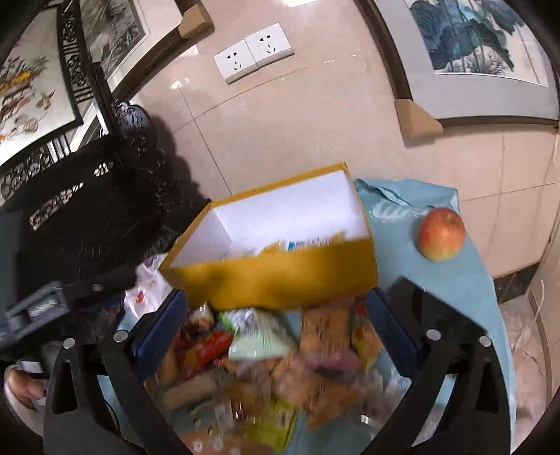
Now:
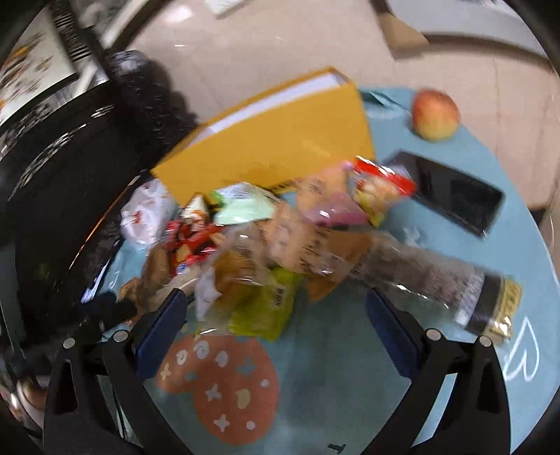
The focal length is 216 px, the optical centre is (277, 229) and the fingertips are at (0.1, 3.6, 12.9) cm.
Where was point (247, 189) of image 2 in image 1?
[256, 324]
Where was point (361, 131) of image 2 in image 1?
[368, 270]
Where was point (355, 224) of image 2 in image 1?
[349, 370]
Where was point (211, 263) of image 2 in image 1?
[224, 389]
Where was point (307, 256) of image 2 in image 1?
[307, 400]
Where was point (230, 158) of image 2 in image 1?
[239, 284]
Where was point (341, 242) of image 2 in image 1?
[336, 394]
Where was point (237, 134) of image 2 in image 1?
[246, 268]
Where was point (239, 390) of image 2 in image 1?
out of view
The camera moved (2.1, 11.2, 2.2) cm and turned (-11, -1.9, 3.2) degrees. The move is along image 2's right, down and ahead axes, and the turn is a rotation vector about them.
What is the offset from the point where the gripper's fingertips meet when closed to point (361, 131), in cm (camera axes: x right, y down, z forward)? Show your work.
Same point in image 1: (368, 270)
Lens distortion: too large to triangulate
Estimated depth ≈ 21.2 cm
Right of the camera ≈ 9.4 cm
Down from the camera ≈ -11.0 cm
Offset = (right, down, depth) − fingertips = (9.4, -11.0, 21.2) − (0.1, 3.6, 12.9) = (9.3, -14.6, 8.3) cm
Between the fingers? no
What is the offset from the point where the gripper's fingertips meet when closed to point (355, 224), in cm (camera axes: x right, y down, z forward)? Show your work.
Same point in image 1: (349, 370)
Lens distortion: too large to triangulate
Estimated depth ≈ 18.5 cm
Right of the camera ≈ 6.9 cm
Down from the camera ≈ -0.4 cm
Offset = (right, down, depth) − fingertips = (6.9, -0.4, 18.5) − (0.1, 3.6, 12.9) = (6.8, -4.0, 5.6) cm
Between the fingers? no
